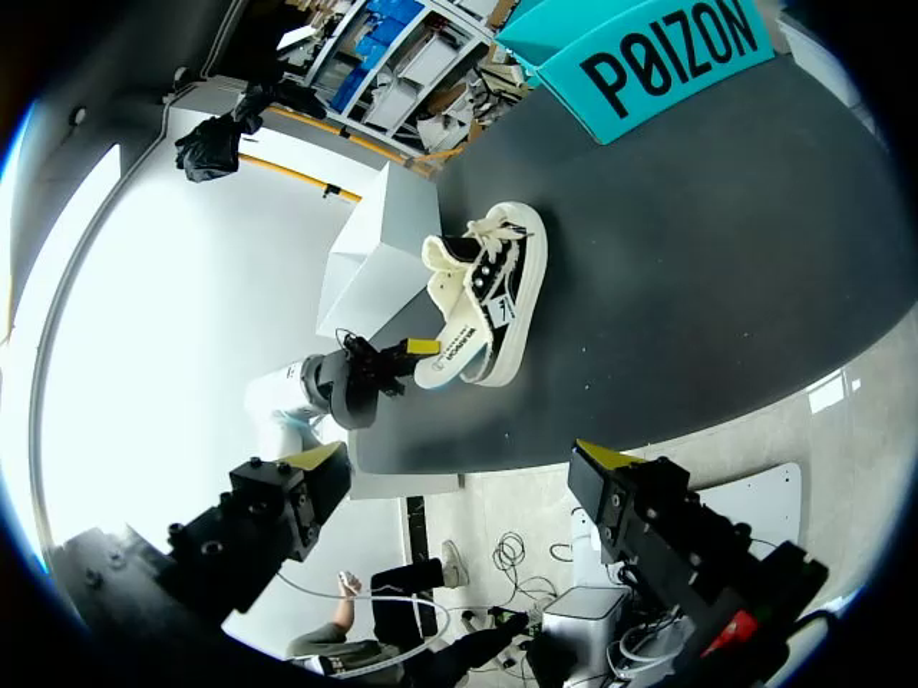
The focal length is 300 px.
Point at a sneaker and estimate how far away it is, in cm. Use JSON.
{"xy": [489, 271], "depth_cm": 33.7}
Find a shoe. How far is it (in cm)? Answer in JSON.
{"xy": [453, 569], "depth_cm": 123.0}
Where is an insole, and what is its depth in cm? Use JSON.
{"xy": [464, 337], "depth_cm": 35.8}
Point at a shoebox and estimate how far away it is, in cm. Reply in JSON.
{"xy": [375, 268], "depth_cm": 53.4}
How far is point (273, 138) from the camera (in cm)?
144.4
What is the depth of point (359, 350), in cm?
38.6
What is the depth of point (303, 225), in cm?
161.2
